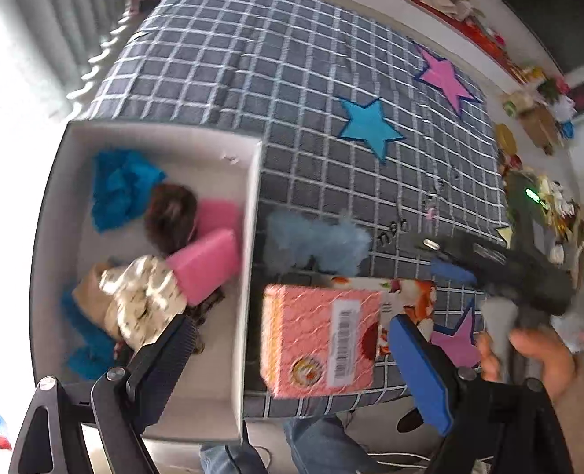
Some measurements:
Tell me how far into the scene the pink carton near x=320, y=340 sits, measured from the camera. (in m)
0.169 m.

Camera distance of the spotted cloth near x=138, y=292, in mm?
201 mm.

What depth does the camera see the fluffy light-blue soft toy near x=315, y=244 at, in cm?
29.6 cm.

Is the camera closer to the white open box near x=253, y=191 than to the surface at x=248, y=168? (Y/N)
Y.

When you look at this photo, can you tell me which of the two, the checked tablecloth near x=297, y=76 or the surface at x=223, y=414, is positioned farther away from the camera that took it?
The checked tablecloth near x=297, y=76.

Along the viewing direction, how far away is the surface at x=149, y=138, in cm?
23.1 cm.

